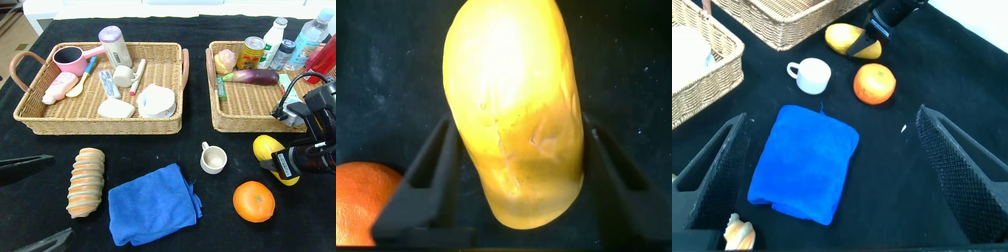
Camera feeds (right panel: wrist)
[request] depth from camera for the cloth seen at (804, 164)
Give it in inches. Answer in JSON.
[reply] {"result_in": 11.4}
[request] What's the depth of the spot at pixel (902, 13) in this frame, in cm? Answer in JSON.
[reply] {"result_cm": 38.8}
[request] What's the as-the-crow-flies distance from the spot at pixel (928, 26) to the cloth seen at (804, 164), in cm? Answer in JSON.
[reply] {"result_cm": 56.8}
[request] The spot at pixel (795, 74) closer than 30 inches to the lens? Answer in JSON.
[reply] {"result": true}
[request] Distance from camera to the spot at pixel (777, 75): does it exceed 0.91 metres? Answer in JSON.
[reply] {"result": false}
